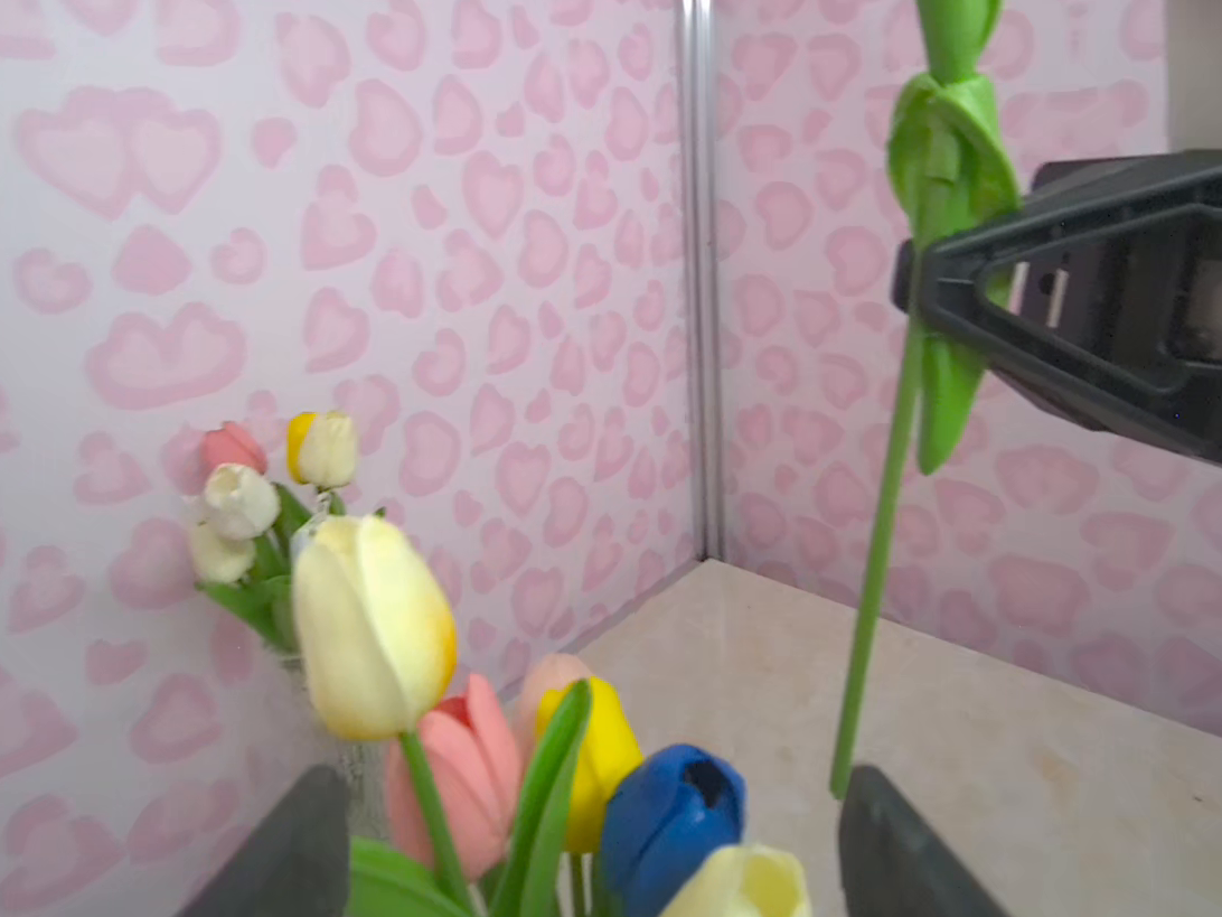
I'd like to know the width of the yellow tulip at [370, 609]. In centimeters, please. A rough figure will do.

3 cm

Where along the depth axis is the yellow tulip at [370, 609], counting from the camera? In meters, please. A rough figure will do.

0.15 m

